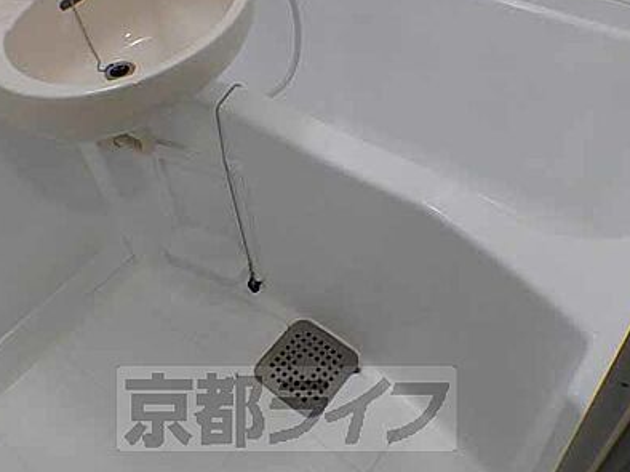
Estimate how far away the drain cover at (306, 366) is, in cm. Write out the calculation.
Edges: (336, 335), (279, 400)
Physical span: about 18.1 cm
Apparent span = sqrt((336 - 279)^2 + (400 - 335)^2) = 86 px
Focal length: about 550 px
Distance from the camera = focal length * physical span / apparent span = 550 * 18.1 / 86 = 115.8 cm
